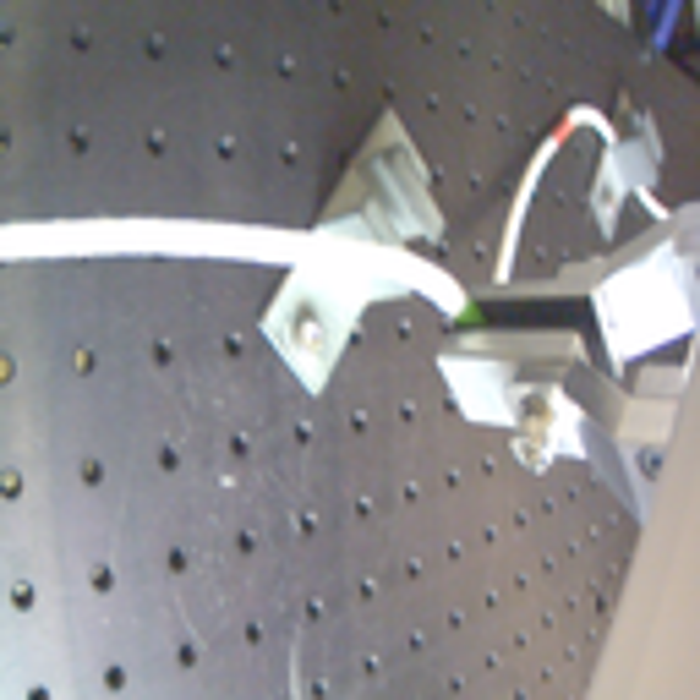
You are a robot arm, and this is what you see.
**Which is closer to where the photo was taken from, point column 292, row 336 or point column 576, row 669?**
point column 292, row 336

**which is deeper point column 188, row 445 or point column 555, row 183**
point column 555, row 183

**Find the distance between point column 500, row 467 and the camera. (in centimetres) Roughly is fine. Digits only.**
27

